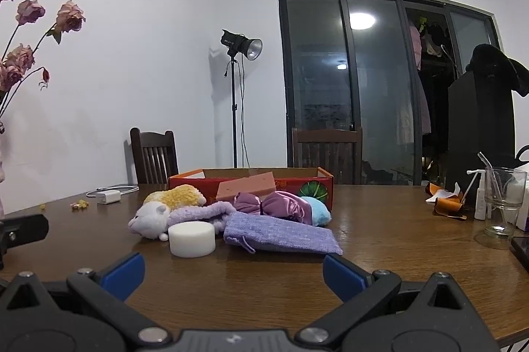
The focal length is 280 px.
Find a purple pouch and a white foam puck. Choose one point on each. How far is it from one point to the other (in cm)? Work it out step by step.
Purple pouch: at (282, 238), depth ≈ 31.2 cm
White foam puck: at (192, 238), depth ≈ 32.8 cm
Difference across the image ≈ 10.7 cm
Depth difference = 32.8 − 31.2 = 1.6 cm
Distance = √(difference across the image² + depth difference²) = √(10.7² + 1.6²) = 10.8 cm
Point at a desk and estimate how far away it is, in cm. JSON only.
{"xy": [400, 238], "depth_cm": 34.6}
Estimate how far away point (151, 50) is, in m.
1.267
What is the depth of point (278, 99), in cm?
213.6
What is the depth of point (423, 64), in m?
2.412
